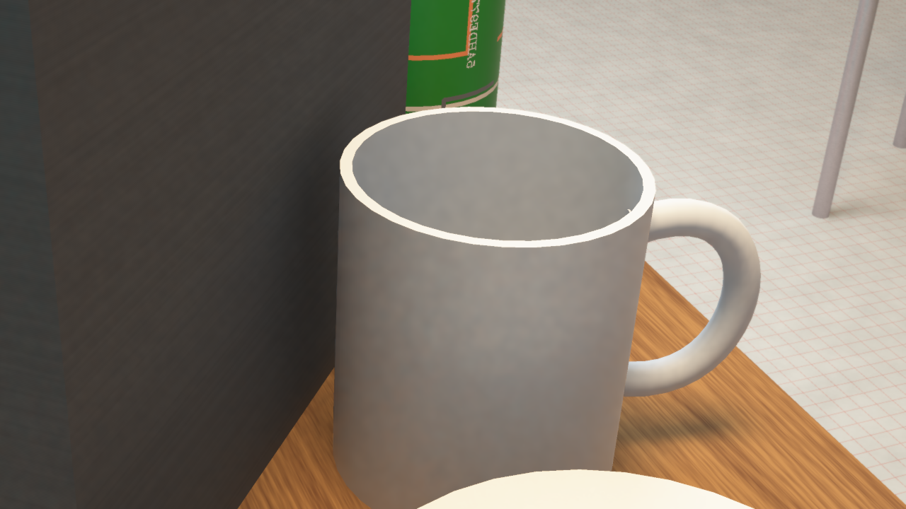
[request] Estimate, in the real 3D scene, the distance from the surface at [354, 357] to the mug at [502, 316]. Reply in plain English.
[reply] Between the surface at [354, 357] and the mug at [502, 316], the distance is 47 millimeters.
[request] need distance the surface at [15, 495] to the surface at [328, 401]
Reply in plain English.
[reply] Straight-line distance, the surface at [15, 495] to the surface at [328, 401]: 137 millimeters.
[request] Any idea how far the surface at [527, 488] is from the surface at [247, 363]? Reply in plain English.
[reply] The surface at [527, 488] and the surface at [247, 363] are 84 millimeters apart.
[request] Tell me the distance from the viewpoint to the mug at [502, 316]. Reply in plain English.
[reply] The estimated depth of the mug at [502, 316] from the camera is 305 millimeters.
